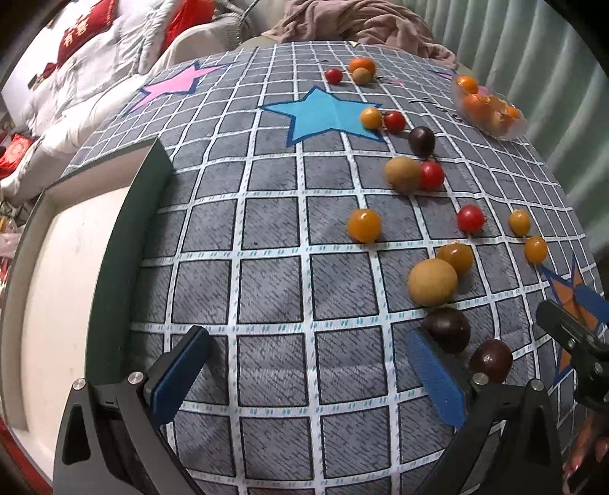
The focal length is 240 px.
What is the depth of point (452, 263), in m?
0.11
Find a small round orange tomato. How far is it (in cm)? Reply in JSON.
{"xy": [364, 222], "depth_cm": 12.4}
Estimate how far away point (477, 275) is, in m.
0.12
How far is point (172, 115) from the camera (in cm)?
21.8
